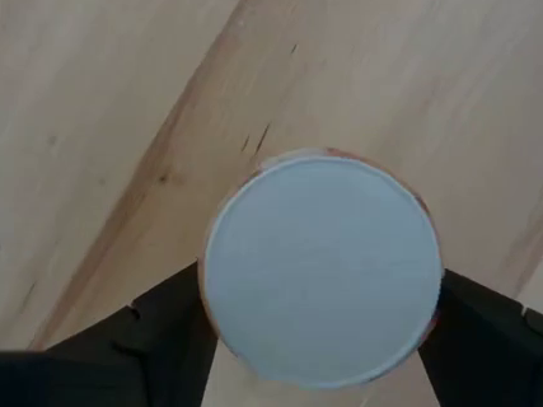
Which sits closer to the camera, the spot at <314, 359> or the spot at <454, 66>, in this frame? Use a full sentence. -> Of the spot at <454, 66> and the spot at <314, 359>, the one nearer the lens is the spot at <314, 359>.
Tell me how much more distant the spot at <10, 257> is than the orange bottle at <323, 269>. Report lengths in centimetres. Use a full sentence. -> The spot at <10, 257> sits deeper in the scene than the orange bottle at <323, 269>, by 6.3 cm.
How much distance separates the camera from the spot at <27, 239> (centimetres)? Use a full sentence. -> The spot at <27, 239> appears at a camera distance of 13.6 cm.
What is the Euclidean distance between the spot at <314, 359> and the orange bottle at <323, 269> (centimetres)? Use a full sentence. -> From the spot at <314, 359> to the orange bottle at <323, 269> it is 1.6 cm.
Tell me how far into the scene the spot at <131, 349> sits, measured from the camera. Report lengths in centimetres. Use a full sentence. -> The image puts the spot at <131, 349> at a depth of 6.1 cm.
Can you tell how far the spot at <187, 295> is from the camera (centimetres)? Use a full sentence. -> The z-distance from the camera to the spot at <187, 295> is 8.0 cm.
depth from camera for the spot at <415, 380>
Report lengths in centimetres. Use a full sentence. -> The distance between the lens and the spot at <415, 380> is 13.5 cm.
